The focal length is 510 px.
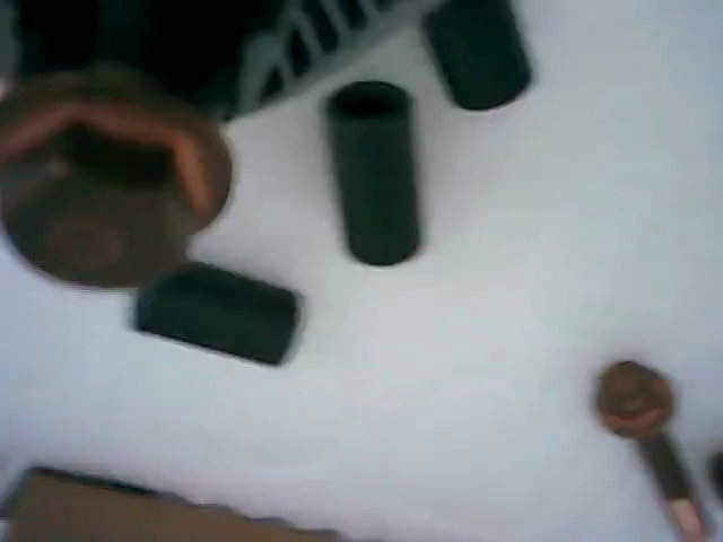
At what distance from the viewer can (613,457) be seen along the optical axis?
20.6 cm

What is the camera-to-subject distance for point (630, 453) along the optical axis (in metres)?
0.207

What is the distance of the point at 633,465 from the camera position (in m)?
0.204

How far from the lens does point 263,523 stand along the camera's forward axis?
196 mm

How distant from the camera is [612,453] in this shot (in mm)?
208

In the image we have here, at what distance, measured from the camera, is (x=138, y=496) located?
0.203 metres

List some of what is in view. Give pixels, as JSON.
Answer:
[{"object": "loose bolt", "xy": [644, 413]}, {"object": "sleeves", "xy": [372, 171]}]
